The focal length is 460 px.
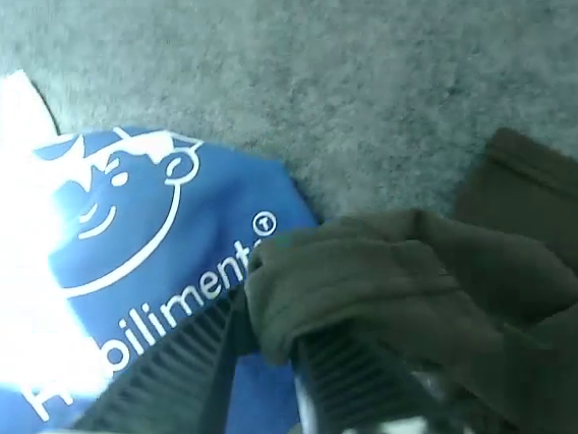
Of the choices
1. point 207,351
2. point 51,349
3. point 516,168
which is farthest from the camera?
point 516,168

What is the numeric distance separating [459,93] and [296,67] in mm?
97

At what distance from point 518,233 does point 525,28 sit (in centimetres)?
11.9

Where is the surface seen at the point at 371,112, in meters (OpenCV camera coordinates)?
(0.049, -0.062, 0.274)

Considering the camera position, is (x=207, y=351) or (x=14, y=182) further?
(x=14, y=182)

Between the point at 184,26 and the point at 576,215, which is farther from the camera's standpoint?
the point at 184,26

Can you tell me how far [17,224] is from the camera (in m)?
0.235

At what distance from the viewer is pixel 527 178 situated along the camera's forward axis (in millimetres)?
261

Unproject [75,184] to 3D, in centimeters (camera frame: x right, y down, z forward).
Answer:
(-11.5, -1.7, 24.8)

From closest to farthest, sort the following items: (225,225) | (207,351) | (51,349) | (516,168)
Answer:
1. (207,351)
2. (51,349)
3. (225,225)
4. (516,168)

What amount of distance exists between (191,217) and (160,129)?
83 millimetres

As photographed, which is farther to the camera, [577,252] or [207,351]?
[577,252]

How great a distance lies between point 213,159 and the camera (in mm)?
246

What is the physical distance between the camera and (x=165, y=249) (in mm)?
223

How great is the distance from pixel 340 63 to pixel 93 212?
0.537ft

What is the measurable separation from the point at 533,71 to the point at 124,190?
237 mm

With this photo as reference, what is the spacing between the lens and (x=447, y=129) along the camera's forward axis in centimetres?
26.9

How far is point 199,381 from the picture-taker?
0.092m

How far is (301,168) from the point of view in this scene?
0.909ft

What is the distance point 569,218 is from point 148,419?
9.99 inches

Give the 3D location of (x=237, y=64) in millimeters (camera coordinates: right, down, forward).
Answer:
(-32, -93, 283)

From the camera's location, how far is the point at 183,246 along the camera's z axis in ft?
0.743

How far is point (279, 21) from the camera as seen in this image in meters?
0.282
